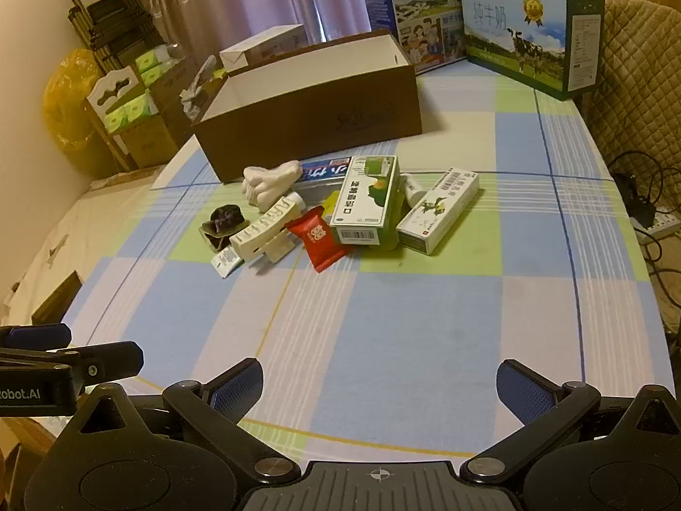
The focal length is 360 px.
How wide is the slimmer white carton at <439, 212> where the fingers would close on it? In cm, please.

roughly 4.5 cm

Kindly provide the distance between the dark blue carton at <413, 3> and the slimmer white carton at <439, 212>. In cm, please.

roughly 49.4 cm

What's the depth of the dark blue carton at <413, 3> in this frame? In cm, please.

roughly 55.6 cm

